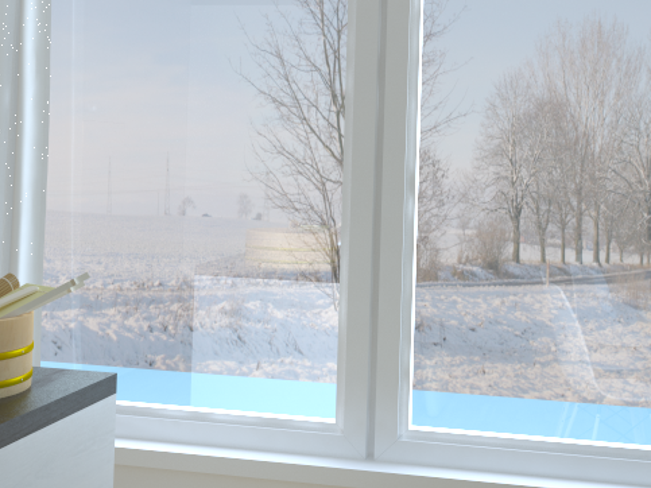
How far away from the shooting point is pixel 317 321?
3.47 metres

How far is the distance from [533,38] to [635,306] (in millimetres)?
780

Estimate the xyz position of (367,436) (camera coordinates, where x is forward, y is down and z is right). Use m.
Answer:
(3.44, 0.54, 0.12)

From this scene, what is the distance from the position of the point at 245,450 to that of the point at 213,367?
258mm

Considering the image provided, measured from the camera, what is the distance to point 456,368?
133 inches

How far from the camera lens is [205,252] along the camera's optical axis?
11.6 ft

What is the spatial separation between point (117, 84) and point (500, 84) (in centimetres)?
114

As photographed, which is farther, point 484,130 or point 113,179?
point 113,179

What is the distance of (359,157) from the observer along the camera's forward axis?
3373 millimetres

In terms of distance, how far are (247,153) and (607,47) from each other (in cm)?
106

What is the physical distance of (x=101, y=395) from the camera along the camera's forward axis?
2336mm

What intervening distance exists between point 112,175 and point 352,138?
0.75 meters

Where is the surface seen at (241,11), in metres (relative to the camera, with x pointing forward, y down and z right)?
(3.45, -0.68, -0.25)

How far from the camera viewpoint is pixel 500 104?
331 centimetres

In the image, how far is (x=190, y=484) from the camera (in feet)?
11.4

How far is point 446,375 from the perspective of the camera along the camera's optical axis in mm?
3394

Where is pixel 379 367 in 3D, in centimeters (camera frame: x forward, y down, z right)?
(340, 34, 15)

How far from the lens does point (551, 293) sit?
3.31m

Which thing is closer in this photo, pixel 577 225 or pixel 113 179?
pixel 577 225

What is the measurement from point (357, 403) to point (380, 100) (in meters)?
0.86

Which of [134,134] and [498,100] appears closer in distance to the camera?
[498,100]
